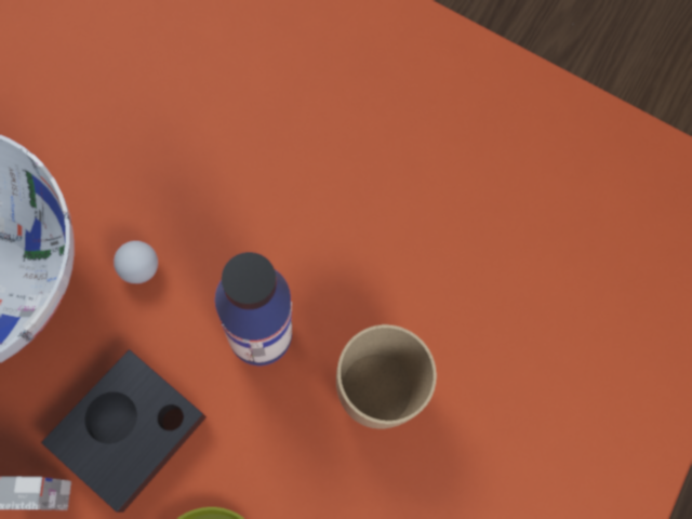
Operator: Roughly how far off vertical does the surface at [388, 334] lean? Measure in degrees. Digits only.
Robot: 1
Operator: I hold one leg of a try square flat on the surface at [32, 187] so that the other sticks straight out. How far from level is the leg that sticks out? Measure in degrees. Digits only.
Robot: 27
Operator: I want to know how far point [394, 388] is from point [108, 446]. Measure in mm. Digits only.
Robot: 197
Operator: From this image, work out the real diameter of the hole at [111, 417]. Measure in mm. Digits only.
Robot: 34
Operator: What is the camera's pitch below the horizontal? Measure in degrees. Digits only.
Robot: 71
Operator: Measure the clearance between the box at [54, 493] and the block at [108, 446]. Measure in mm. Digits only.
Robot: 8
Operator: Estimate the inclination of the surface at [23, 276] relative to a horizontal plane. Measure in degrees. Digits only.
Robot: 0
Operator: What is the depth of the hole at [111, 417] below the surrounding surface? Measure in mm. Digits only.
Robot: 14
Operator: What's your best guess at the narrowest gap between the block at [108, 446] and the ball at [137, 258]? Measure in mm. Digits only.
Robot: 50
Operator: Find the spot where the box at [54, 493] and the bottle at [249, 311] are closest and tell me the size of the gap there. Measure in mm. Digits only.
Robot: 137
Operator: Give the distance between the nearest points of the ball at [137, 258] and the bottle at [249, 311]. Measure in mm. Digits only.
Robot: 64
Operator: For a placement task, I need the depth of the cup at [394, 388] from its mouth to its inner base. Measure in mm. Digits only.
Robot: 64
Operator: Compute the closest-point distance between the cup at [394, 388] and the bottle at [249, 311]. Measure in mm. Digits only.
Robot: 39
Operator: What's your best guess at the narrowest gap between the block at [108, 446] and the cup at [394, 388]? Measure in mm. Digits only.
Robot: 91
